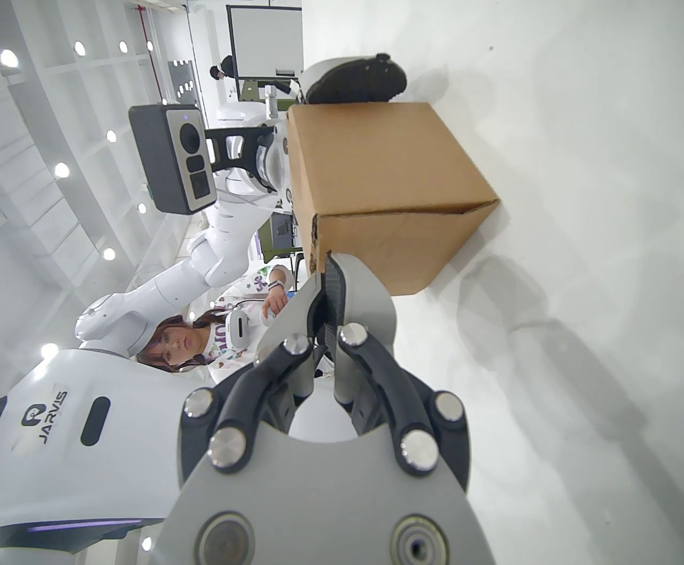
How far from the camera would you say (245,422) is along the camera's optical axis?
0.059 m

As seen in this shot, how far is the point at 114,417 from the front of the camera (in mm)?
345

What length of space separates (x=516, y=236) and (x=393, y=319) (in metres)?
0.061

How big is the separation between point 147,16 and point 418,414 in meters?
7.423

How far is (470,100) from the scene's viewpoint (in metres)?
0.114

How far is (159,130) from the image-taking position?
0.475ft

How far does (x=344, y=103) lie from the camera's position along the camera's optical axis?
0.471 feet

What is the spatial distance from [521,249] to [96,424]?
0.535m

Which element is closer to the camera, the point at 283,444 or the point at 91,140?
the point at 283,444

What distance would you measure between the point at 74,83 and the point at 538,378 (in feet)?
19.219

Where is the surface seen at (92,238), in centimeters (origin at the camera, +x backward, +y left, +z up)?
(-391.8, 405.5, 40.8)

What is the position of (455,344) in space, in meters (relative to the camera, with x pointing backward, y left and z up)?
(-0.151, -0.070, -0.048)

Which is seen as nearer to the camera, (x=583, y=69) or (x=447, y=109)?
(x=583, y=69)

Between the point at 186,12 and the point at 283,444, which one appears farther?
the point at 186,12

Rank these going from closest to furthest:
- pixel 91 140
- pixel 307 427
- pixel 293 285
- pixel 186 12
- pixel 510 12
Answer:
1. pixel 510 12
2. pixel 307 427
3. pixel 293 285
4. pixel 91 140
5. pixel 186 12

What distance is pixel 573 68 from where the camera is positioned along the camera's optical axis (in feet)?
0.228

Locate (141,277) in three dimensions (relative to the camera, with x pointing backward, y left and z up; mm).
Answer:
(-4532, 3664, -254)

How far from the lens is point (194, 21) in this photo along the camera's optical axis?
427.8 centimetres

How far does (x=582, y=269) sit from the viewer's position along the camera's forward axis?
7.6cm

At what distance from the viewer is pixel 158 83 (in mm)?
5007

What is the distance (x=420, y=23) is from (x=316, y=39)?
0.325 metres

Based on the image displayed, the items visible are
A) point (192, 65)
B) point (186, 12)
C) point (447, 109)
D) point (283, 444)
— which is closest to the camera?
point (283, 444)

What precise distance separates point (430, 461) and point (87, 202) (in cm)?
551.6
